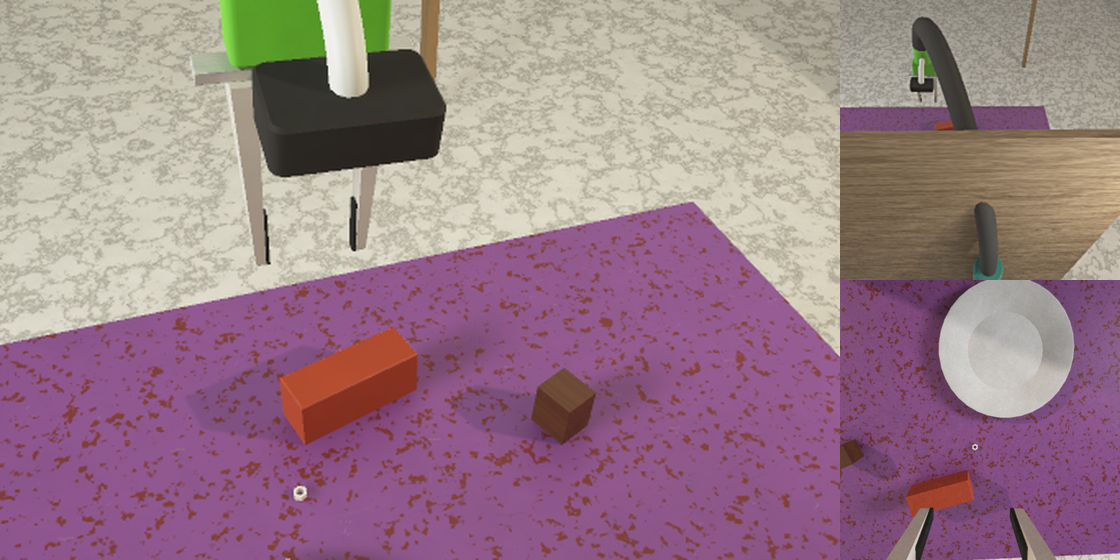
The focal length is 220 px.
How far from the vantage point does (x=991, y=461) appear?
1.371 ft

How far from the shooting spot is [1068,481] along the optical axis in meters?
0.43

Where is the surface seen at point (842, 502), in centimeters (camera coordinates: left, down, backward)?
(26.4, 15.7, -41.1)

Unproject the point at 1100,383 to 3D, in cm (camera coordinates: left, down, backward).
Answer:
(-21.9, -6.7, -40.8)

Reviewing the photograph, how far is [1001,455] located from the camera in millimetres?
417

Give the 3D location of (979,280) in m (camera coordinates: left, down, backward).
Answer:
(0.002, -0.233, -0.367)

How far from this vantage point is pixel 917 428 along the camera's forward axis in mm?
399

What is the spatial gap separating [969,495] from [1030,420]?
0.574 feet

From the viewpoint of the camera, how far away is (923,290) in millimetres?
363

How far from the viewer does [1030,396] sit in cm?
39.1

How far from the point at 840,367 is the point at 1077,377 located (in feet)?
1.38

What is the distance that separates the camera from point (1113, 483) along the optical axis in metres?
0.44

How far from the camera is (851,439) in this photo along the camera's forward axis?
1.292 feet

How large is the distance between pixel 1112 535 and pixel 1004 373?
15.78 inches

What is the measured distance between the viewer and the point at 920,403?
0.39 meters

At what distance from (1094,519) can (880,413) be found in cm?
46.7

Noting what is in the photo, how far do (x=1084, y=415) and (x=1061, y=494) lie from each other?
0.16 meters
